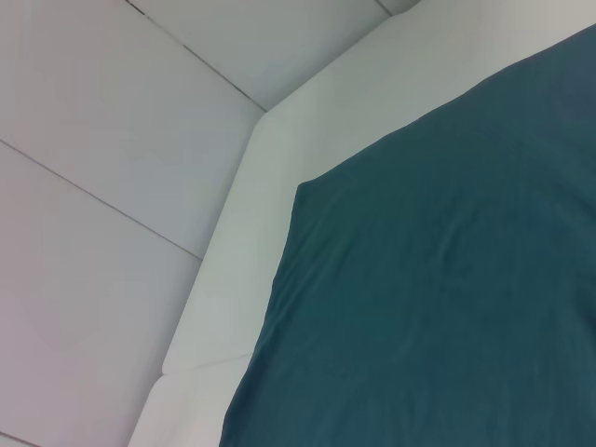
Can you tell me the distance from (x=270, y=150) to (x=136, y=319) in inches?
15.24

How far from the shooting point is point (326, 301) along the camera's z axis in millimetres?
640

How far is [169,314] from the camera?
98.0cm

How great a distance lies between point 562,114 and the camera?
51.3cm

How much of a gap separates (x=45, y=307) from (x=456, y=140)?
0.65m

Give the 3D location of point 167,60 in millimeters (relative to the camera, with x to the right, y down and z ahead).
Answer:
(-262, -316, 1091)

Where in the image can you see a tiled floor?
(103,122)

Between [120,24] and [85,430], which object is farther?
[120,24]

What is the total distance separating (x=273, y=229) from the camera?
863 millimetres

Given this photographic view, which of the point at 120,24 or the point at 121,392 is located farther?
the point at 120,24

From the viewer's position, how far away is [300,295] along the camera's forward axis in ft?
2.27

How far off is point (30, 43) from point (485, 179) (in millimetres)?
780

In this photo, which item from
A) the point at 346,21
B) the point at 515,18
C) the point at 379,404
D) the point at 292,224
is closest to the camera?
the point at 379,404

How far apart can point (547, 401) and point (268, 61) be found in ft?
2.87

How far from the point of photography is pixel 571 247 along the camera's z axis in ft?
1.40

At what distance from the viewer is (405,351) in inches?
19.75

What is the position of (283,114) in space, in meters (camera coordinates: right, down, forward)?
(-0.040, -0.220, 1.113)

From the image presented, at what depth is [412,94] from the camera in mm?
753
